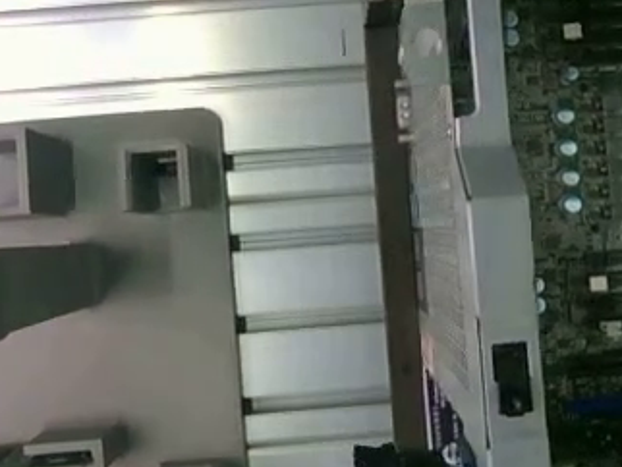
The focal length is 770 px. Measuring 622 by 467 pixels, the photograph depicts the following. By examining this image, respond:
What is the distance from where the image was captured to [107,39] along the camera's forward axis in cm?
37.8

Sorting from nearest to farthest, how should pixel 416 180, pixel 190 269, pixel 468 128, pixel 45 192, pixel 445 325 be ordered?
pixel 468 128 < pixel 445 325 < pixel 416 180 < pixel 45 192 < pixel 190 269

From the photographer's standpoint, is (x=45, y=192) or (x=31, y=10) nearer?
(x=45, y=192)

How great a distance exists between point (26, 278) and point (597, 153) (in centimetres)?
25.2

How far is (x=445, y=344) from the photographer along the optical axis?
27.5cm

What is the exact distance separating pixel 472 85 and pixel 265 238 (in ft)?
0.584

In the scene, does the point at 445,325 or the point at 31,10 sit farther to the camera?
the point at 31,10

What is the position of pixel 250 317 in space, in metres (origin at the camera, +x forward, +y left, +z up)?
(0.378, 0.029, -0.040)

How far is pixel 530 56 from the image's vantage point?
0.352 metres

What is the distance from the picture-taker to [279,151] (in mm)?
377

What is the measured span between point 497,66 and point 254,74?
7.08 inches

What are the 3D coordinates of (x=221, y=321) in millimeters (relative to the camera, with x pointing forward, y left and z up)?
(373, 43, -42)

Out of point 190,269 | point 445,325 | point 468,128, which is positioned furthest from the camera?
point 190,269

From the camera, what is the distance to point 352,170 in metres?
0.375

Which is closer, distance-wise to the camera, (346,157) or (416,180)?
(416,180)

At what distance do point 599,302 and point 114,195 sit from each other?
23.4cm

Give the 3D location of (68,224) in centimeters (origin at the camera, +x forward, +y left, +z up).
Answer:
(37.3, 11.6, 0.5)

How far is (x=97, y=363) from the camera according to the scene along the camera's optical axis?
1.228 ft

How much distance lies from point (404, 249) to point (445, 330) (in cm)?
8.9

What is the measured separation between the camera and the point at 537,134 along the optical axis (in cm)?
35.2

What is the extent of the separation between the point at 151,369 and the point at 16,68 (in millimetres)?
162

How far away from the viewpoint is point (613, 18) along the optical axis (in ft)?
1.142

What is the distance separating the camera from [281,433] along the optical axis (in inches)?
14.92
